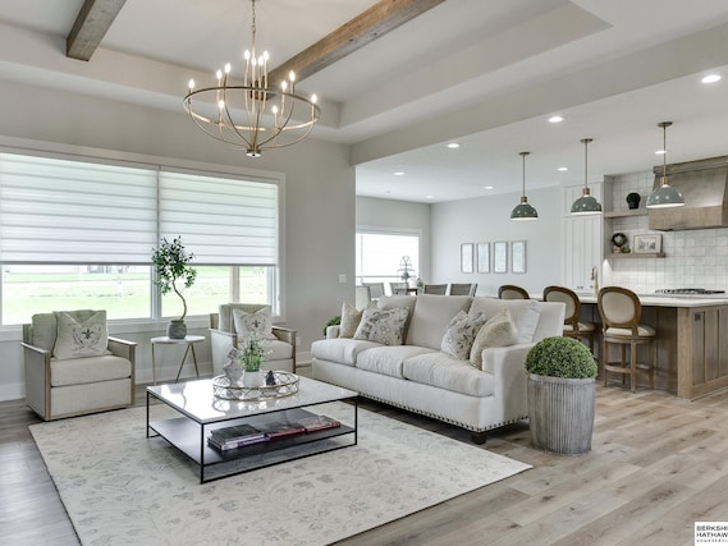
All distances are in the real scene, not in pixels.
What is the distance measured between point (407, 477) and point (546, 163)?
5.53 m

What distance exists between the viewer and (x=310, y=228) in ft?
22.7

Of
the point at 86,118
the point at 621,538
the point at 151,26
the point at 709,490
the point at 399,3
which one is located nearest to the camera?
the point at 621,538

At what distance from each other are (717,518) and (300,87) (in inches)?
200

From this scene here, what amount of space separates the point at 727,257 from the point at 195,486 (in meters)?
7.33

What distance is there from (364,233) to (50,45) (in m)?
6.95

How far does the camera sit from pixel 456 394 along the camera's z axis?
3743mm

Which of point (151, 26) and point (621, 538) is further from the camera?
point (151, 26)

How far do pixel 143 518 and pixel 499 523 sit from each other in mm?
1655

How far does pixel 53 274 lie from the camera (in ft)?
17.4

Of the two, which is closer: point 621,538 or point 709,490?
point 621,538

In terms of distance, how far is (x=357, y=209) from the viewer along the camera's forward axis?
10.7 m

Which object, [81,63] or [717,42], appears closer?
[717,42]

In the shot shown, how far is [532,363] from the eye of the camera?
352 cm

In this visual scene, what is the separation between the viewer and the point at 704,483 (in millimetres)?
2947

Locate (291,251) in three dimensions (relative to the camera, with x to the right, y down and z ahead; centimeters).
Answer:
(-89, -27, 675)

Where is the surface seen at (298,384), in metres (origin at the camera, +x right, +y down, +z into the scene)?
(-0.44, 0.75, 3.72)

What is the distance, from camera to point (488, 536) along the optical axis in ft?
7.85

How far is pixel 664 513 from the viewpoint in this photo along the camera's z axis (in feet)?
8.50

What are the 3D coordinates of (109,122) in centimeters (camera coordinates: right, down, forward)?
(-252, -150, 550)

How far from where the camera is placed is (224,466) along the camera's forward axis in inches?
126

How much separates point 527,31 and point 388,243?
7.31m

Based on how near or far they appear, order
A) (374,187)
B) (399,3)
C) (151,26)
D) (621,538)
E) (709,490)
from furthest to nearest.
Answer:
(374,187) > (151,26) > (399,3) > (709,490) > (621,538)
